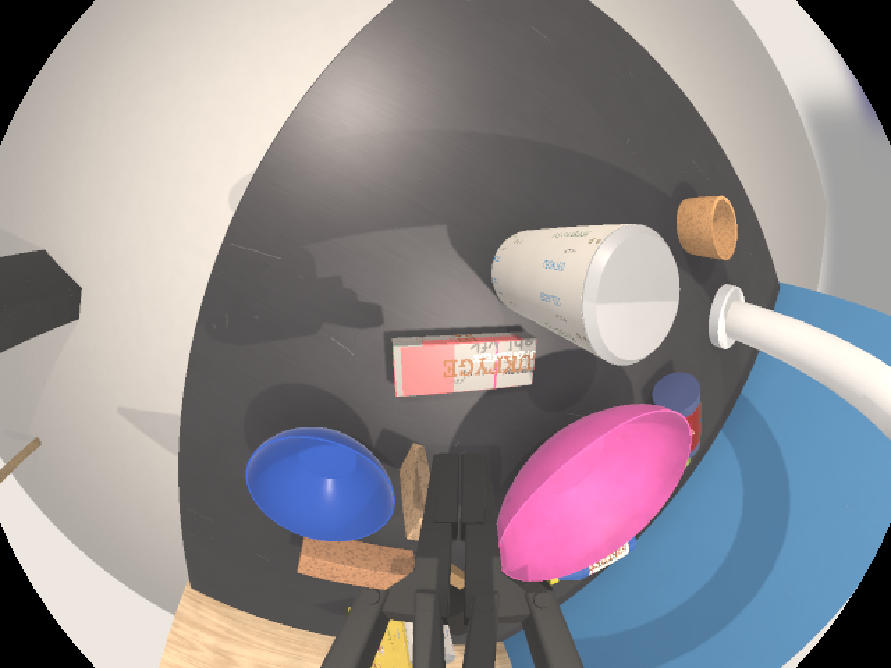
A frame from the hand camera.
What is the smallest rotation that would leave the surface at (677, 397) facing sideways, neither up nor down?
about 0°
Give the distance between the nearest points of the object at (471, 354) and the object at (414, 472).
about 58 mm
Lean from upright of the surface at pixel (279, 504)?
about 23°
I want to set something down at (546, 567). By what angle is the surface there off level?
about 72°
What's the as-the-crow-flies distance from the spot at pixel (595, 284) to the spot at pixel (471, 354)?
about 120 mm
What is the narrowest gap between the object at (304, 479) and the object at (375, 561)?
about 63 mm
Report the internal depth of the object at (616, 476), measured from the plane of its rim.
about 82 mm
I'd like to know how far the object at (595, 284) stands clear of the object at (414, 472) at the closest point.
about 139 mm
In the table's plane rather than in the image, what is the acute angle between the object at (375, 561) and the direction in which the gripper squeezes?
about 25°
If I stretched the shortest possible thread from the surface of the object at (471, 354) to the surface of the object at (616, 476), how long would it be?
about 47 mm
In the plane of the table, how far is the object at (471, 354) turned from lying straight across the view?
about 0°
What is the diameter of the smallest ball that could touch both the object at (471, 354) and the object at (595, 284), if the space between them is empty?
about 15 mm
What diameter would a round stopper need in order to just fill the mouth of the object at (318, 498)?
about 114 mm
